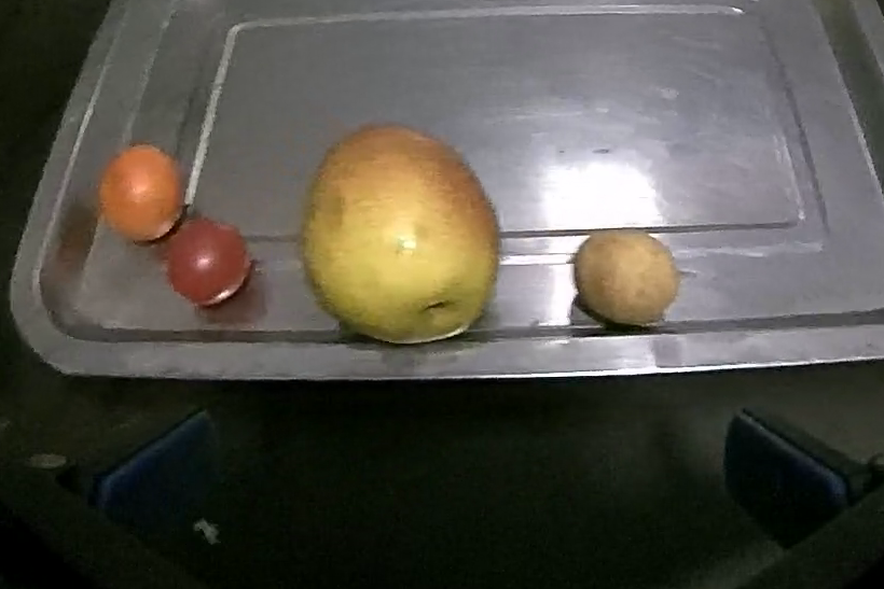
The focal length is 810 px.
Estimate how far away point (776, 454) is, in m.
0.11
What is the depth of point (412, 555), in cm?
19.6
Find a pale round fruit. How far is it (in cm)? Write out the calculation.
Pixel: (626, 278)
Edges: (575, 278), (679, 278)
Size in pixels = 679 - 575 = 104 px
Real size: about 2.9 cm
Distance from the camera = focal length * real size / size in pixels = 810 * 2.9 / 104 = 22.6 cm
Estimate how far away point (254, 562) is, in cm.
19.5
